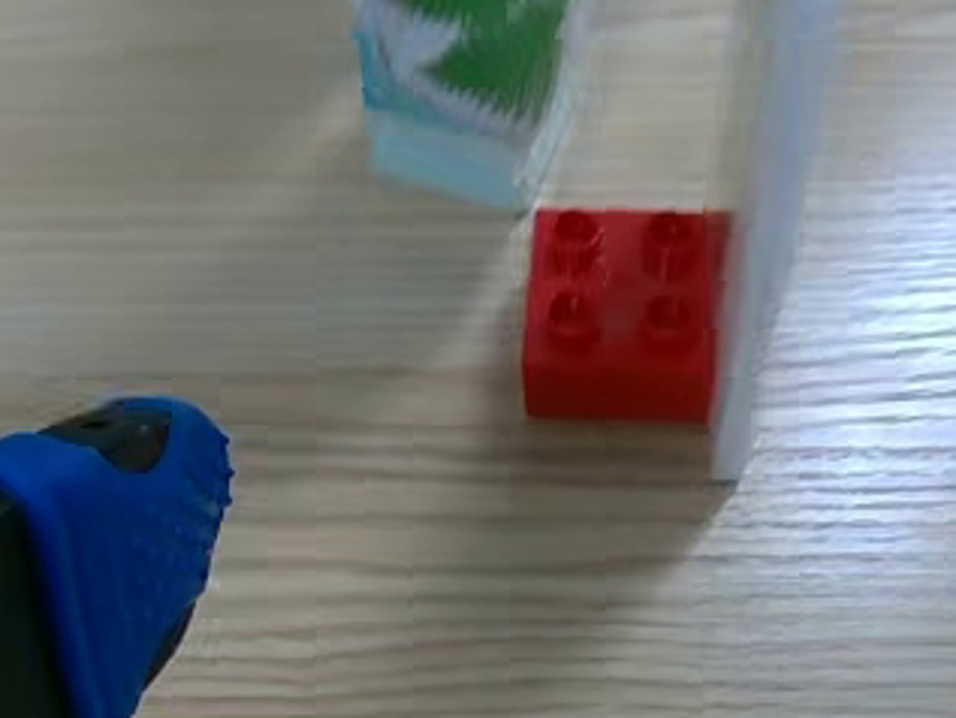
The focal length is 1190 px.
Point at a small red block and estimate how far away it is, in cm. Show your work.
Location: (625, 285)
Opposite edges: (620, 418), (628, 213)
Size in the image = sqrt((628 - 620)^2 + (418 - 213)^2) = 205 px
Real size: about 3.5 cm
Distance = focal length * real size / size in the image = 1190 * 3.5 / 205 = 20.3 cm
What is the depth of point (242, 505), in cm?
20.5
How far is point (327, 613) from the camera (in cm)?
19.6
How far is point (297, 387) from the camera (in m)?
0.215
